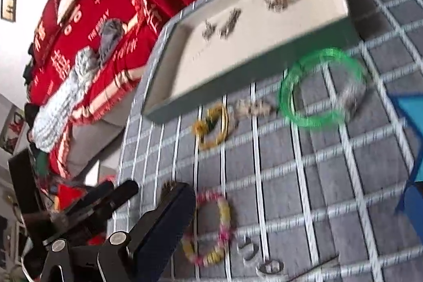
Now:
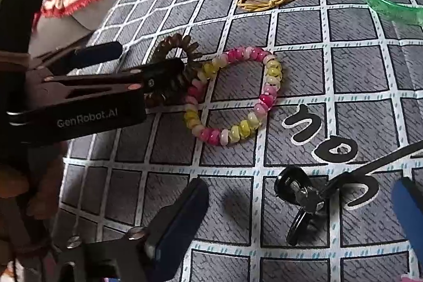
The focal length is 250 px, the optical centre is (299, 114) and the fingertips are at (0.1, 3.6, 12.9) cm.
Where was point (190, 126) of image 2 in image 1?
[187, 256]
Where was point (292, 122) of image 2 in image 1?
[242, 248]
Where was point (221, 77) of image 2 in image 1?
[199, 215]
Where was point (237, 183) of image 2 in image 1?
out of view
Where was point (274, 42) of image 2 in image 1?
[224, 181]
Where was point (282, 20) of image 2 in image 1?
[228, 157]
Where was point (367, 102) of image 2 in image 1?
[288, 229]
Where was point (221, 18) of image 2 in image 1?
[191, 158]
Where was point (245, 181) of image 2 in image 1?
out of view
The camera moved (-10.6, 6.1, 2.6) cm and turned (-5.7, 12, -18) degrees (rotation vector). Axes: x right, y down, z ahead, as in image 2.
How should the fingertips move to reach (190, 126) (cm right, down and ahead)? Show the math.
Match in image 1: (187, 256)
Lens distortion: too large to triangulate
Depth ~ 14.0 cm
Right of the camera ~ -6.6 cm
Down from the camera ~ 0.7 cm
From the fingertips = (right, down, depth) - fingertips = (-6.6, 0.7, 14.0) - (0.1, 3.6, 12.9) = (-6.7, -2.9, 1.1) cm
Between the fingers? no
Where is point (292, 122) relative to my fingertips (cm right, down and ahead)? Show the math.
Match in image 1: (242, 248)
Lens distortion: too large to triangulate
Depth ~ 14.1 cm
Right of the camera = (x - centre x) * depth / focal length = (292 - 299) * 14.1 / 250 = -0.4 cm
Down from the camera = (y - centre y) * depth / focal length = (122 - 114) * 14.1 / 250 = 0.5 cm
From the fingertips = (right, down, depth) - fingertips = (-0.4, 0.5, 14.1) - (0.1, 3.6, 12.9) = (-0.5, -3.1, 1.2) cm
Between the fingers? no
